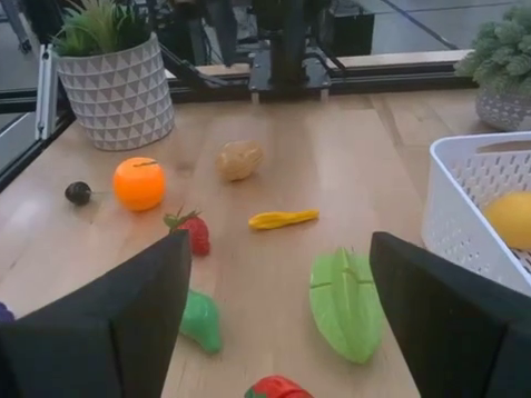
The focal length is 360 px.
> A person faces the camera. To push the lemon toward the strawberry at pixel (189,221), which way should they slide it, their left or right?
Right.
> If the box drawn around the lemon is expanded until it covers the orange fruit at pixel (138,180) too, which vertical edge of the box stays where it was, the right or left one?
Right.
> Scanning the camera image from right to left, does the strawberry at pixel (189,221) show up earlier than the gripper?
No.
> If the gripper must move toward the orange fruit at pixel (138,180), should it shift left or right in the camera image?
Left.
